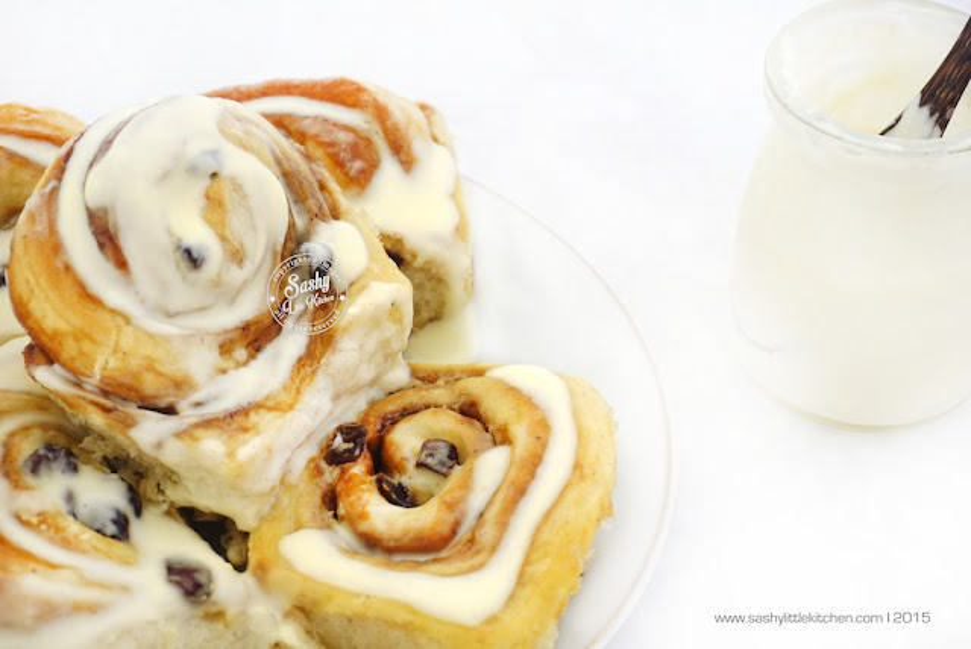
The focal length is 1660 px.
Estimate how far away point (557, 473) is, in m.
0.352
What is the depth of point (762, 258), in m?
0.404
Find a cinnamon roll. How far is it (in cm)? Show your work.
Location: (205, 297)
Opposite edges: (87, 131), (302, 440)
Size in the image = sqrt((302 - 87)**2 + (440 - 131)**2) = 376 px
True size ~ 7.8 cm
Distance = focal length * true size / size in the image = 1660 * 7.8 / 376 = 34.4 cm
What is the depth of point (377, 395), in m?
0.378
